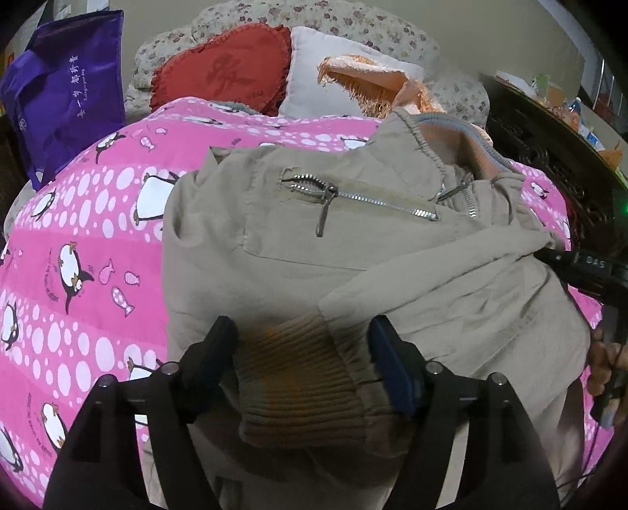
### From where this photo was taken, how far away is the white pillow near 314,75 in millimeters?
461 millimeters

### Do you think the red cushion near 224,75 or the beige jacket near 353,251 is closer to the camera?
The beige jacket

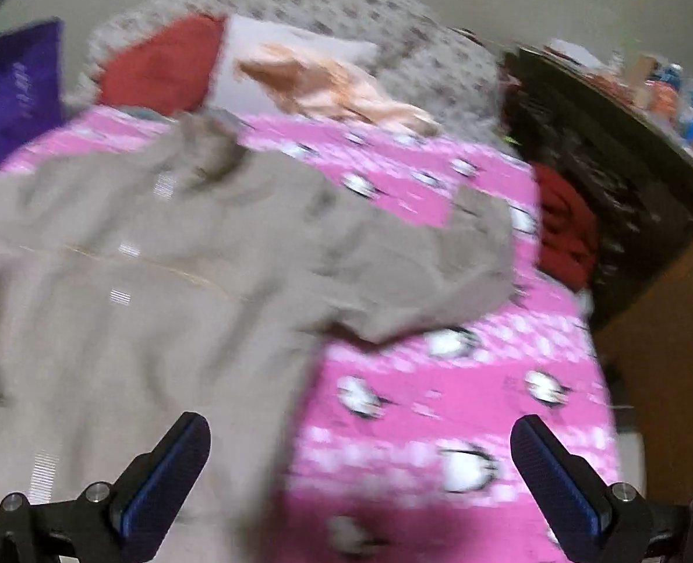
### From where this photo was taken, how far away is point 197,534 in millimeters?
206 millimeters

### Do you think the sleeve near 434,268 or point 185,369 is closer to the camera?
Point 185,369

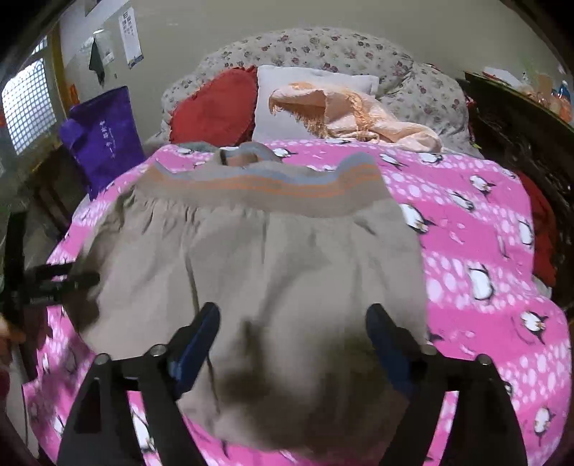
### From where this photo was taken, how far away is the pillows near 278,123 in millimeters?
576 millimeters

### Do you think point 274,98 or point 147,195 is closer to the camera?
Point 147,195

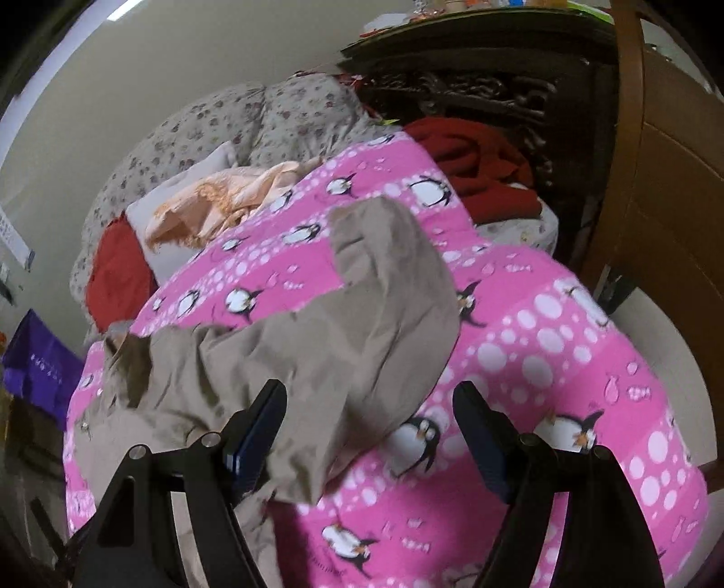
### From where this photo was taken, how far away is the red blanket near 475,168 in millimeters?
378 millimeters

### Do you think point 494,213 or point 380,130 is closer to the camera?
Point 494,213

